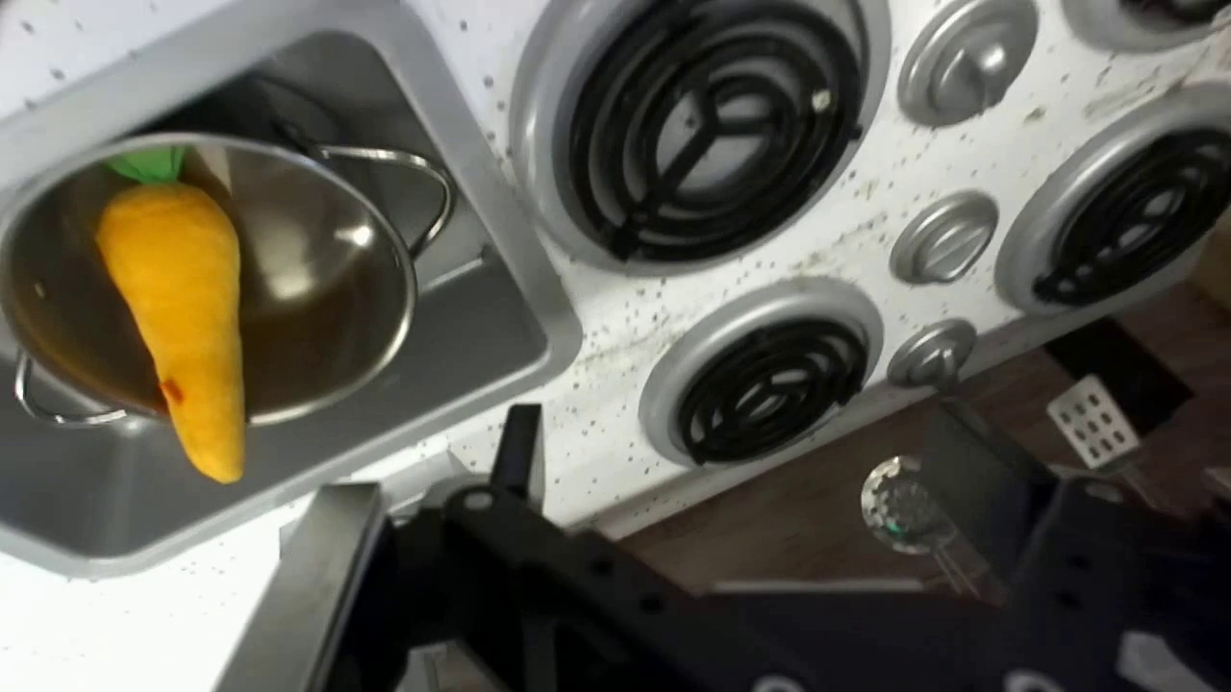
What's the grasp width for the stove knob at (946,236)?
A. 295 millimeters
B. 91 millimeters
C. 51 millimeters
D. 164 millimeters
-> C
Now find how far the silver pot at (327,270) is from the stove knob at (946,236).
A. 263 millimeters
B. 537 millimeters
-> A
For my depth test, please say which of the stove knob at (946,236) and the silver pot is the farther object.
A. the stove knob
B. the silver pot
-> A
